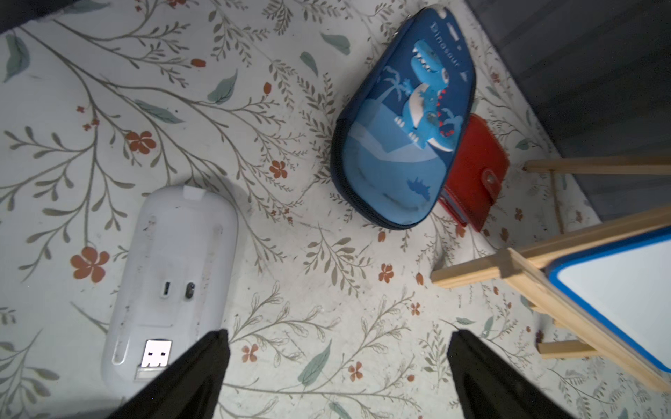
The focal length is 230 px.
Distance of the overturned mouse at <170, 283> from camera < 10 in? yes
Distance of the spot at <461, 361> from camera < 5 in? yes
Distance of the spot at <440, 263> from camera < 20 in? yes
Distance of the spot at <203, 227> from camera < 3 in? no
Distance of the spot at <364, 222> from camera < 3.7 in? no
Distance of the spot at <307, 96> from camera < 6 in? no
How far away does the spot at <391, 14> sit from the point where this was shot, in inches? 10.1
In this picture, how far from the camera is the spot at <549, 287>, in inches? 6.5
